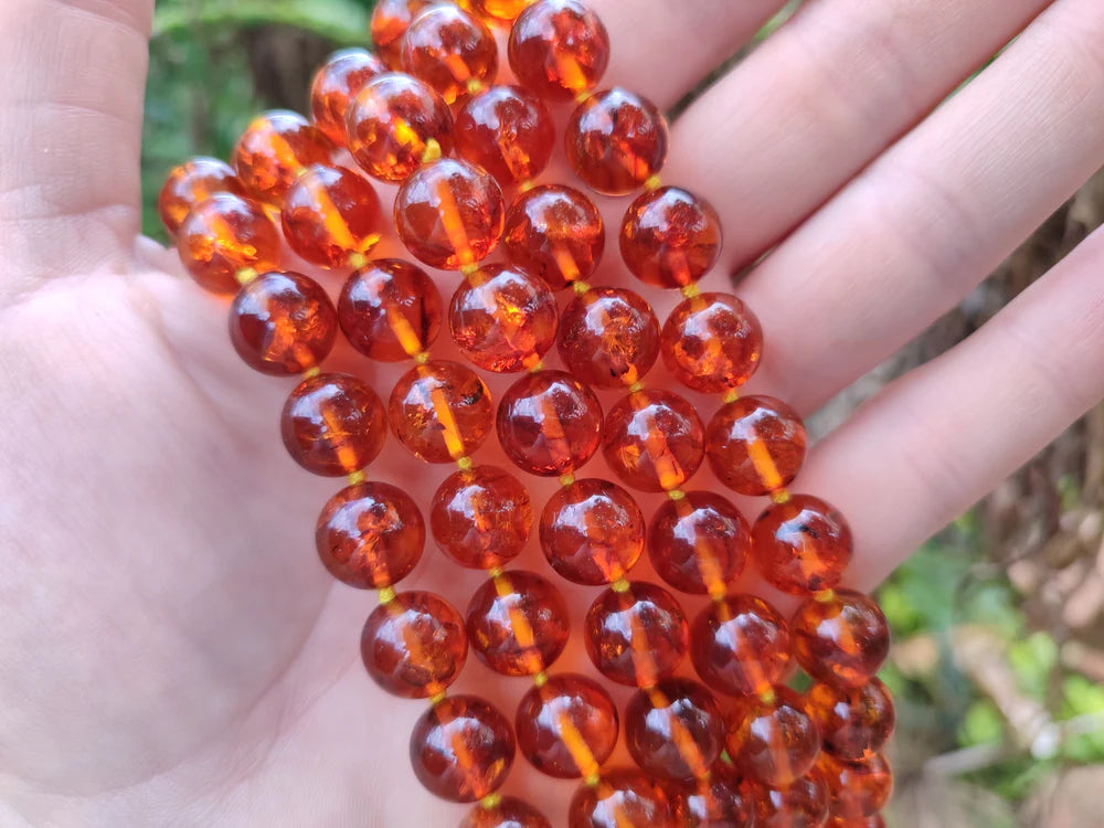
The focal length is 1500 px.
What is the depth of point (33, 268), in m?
0.160
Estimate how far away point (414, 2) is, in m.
0.169
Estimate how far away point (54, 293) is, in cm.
16.0
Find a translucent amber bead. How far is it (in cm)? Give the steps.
Location: (449, 214)
Edges: (406, 179), (494, 248)
Size in pixels = sqrt((494 - 406)**2 + (248 - 179)**2) = 112 px
Actual size ~ 1.1 cm
Depth = focal length * actual size / size in pixels = 1500 * 1.1 / 112 = 14.7 cm
